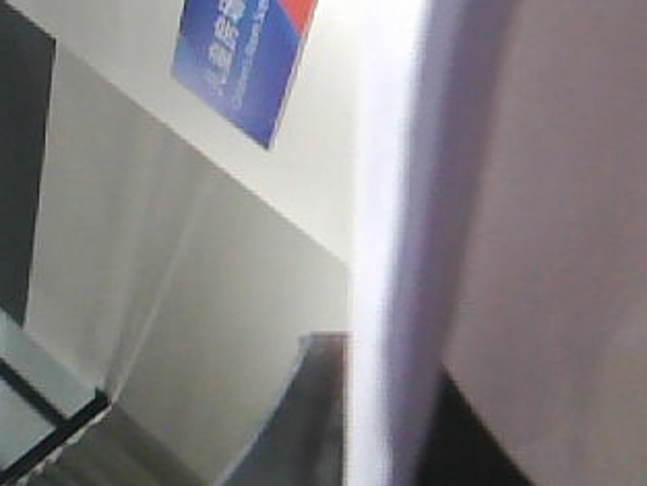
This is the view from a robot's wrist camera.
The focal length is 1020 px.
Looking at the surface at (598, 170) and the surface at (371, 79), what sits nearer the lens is the surface at (371, 79).
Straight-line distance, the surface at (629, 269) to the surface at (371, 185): 5 inches.
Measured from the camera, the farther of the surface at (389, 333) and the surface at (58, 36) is the surface at (58, 36).
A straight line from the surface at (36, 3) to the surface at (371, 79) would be 93 inches long.
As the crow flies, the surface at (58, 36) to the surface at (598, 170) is 89 inches.
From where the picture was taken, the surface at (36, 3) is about 92 inches away.
